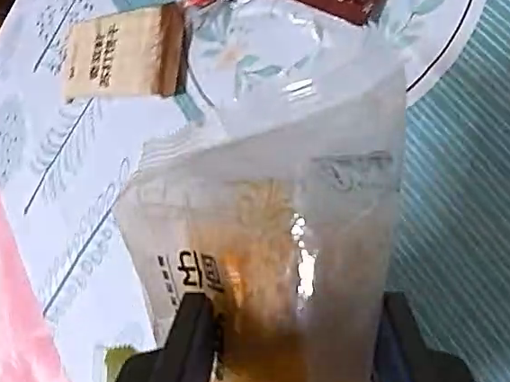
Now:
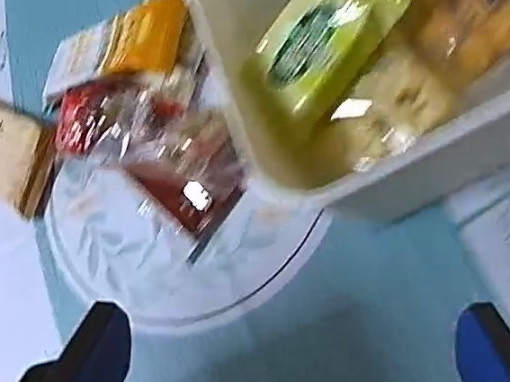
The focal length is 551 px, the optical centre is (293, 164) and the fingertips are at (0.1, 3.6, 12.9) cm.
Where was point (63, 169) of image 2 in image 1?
[195, 35]
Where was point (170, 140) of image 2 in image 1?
out of view
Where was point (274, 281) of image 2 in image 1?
[460, 33]
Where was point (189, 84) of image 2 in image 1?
out of view
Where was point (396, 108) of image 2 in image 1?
out of view
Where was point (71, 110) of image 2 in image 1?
out of view
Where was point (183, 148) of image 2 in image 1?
out of view
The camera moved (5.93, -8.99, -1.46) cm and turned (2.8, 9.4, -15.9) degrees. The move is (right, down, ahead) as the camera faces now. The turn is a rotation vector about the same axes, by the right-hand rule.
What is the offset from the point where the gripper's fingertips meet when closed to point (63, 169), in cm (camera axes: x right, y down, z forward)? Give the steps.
Same point in image 1: (195, 35)
Lens distortion: noticeable, but triangulation still works here
Corrected for the turn = (195, 35) rotated by (-2.8, -9.4, 15.9) degrees = (138, 23)
Parallax in y = 23 - 169 = -146 px
Pixels from centre = 23 - 164 = -141 px
Depth = (focal length * move down - pixels from centre * move ahead) / parallax = (551 * (-8.99) - (-141) * (-1.46)) / (-146) = (-4953.49 - 205.86) / (-146) = -5159.35 / (-146) = 35.3 cm
Right of the camera ≈ -15.7 cm
Down from the camera ≈ 0.3 cm
From the fingertips = (right, down, depth) - fingertips = (-15.7, 0.3, 35.3) - (0.1, 3.6, 12.9) = (-15.8, -3.3, 22.4) cm
If I closed now, would that point be between the fingertips? no
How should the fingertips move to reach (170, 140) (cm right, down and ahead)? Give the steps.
Same point in image 1: out of view, so can't triangulate
Depth by eye ≈ 27.7 cm
Right of the camera = (x - centre x) * depth / focal length = (170 - 293) * 27.7 / 551 = -6.2 cm
Down from the camera = (y - centre y) * depth / focal length = (140 - 164) * 27.7 / 551 = -1.2 cm
From the fingertips = (right, down, depth) - fingertips = (-6.2, -1.2, 27.7) - (0.1, 3.6, 12.9) = (-6.3, -4.8, 14.8) cm
If I closed now, would that point be between the fingertips? no
